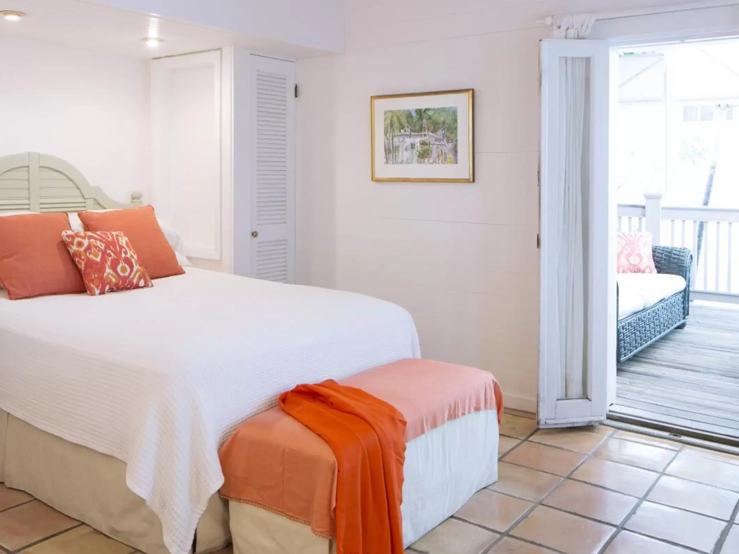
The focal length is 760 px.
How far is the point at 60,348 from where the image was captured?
284cm

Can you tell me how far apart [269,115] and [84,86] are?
1153mm

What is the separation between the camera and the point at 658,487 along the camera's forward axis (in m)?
3.30

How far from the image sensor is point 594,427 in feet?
13.3

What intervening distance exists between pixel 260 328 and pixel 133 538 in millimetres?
880

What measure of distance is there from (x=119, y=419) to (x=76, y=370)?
31 cm

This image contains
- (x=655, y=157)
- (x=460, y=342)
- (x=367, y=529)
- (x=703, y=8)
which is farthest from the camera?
(x=655, y=157)

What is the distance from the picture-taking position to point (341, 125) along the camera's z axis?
4891 mm

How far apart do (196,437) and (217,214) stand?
244 cm

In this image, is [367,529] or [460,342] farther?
[460,342]

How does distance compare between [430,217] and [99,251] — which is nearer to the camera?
[99,251]

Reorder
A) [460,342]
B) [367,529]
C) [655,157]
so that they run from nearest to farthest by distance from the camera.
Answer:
1. [367,529]
2. [460,342]
3. [655,157]

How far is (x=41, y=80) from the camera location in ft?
14.2

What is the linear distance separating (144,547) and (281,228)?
8.72ft

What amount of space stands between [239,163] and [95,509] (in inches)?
94.4

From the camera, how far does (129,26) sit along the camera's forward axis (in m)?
3.87

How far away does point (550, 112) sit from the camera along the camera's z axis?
3.88 m

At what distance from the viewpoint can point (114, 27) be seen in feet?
12.7

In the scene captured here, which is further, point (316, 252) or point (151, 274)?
point (316, 252)

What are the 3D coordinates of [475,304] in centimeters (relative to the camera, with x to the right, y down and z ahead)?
(61, 16, 444)

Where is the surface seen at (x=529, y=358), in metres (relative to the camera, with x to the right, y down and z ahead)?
(0.88, 0.45, 4.27)

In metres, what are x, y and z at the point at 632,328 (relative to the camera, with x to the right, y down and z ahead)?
(1.75, 0.34, 5.16)

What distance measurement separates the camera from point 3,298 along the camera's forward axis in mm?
3455
